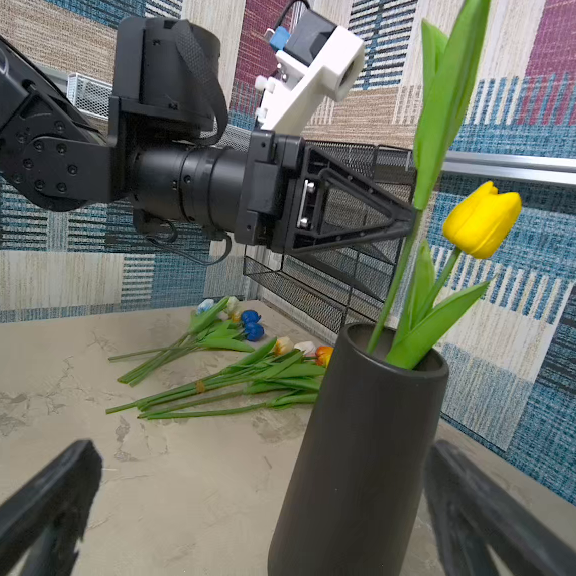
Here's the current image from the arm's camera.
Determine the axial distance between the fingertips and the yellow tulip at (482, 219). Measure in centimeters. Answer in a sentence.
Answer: The axial distance from the jaws to the yellow tulip at (482, 219) is 13.8 cm.
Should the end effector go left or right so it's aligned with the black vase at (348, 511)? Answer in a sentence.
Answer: With the gripper as reference, the black vase at (348, 511) sits to the right.
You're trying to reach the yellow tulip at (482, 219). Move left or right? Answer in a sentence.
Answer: With respect to the fingers, the yellow tulip at (482, 219) is located on the right.
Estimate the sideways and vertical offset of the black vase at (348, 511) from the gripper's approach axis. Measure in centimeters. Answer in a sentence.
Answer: The gripper should go 5.7 cm to the right and 14.0 cm down.
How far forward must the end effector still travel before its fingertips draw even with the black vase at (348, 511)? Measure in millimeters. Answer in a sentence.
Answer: The approach depth from the fingertips to the black vase at (348, 511) is about 67 mm.
